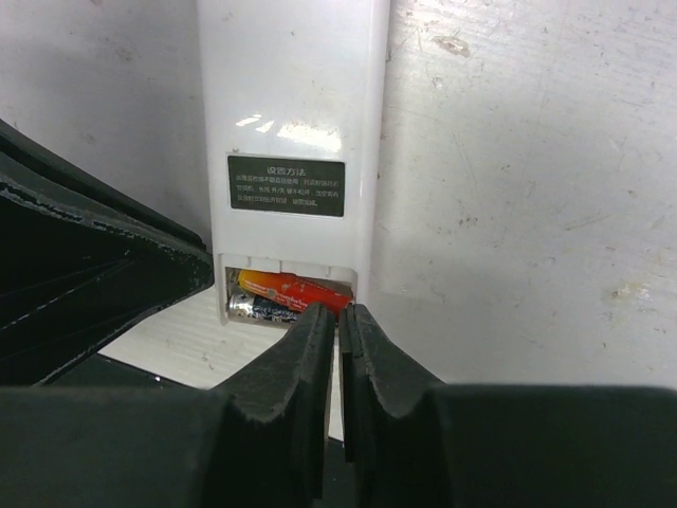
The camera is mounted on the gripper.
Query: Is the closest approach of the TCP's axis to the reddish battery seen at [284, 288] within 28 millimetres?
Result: Yes
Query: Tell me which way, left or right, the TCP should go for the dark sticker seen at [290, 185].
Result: For the dark sticker seen at [290, 185], it's left.
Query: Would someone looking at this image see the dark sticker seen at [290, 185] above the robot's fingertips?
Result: Yes.
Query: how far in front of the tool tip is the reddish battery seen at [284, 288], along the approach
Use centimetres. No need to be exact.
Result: 1 centimetre along the approach axis.
